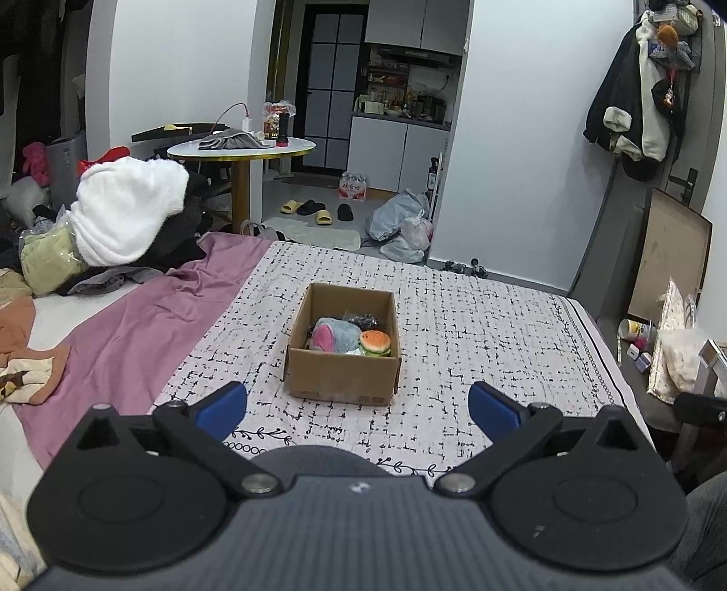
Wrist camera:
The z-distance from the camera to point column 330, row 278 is 83 centimeters.
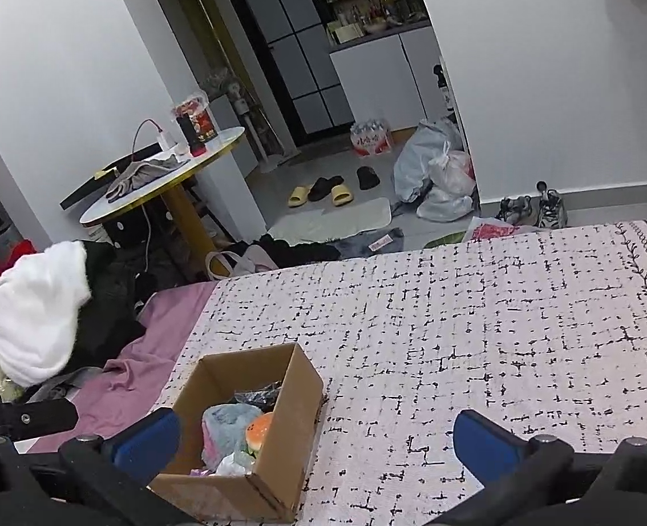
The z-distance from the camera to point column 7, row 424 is 15 centimeters.
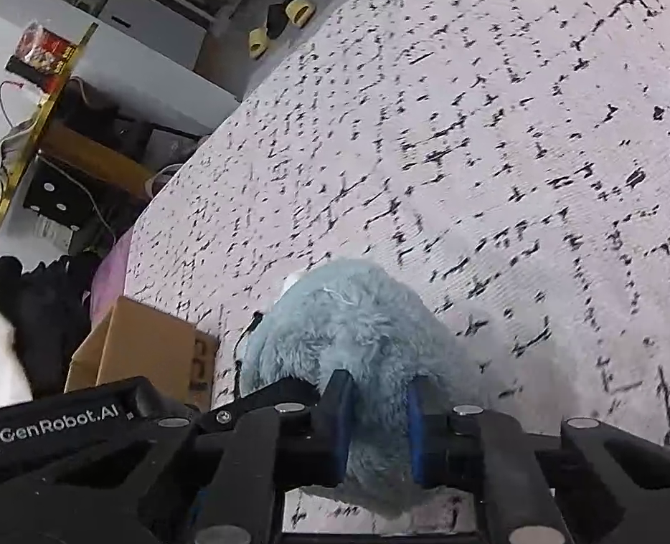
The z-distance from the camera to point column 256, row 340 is 17 centimeters.
